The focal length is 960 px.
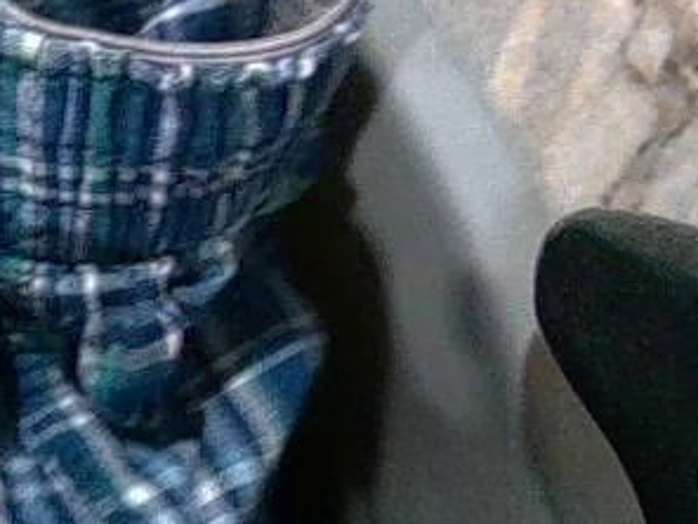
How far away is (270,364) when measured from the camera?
110 millimetres

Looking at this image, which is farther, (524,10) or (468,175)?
(524,10)

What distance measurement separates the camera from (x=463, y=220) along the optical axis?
4.78 inches

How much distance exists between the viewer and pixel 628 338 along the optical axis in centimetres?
9.3

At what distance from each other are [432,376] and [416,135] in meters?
0.031

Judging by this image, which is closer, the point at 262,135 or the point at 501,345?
the point at 262,135

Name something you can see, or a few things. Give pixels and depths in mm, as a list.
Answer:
- round white basket (442, 227): 124 mm

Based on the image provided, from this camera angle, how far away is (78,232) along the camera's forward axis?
95mm

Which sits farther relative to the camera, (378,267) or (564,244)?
(378,267)

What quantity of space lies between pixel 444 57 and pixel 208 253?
0.158 ft

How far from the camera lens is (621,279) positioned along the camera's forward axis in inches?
3.62

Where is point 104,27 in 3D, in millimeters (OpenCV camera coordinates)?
(-28, -27, 105)

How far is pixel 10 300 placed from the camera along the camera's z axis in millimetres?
93

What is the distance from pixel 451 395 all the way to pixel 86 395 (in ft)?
0.163

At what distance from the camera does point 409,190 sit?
127 mm

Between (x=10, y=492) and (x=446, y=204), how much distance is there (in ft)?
0.206

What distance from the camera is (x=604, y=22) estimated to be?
842 mm

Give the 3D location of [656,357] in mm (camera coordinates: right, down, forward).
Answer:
(26, 8, 87)
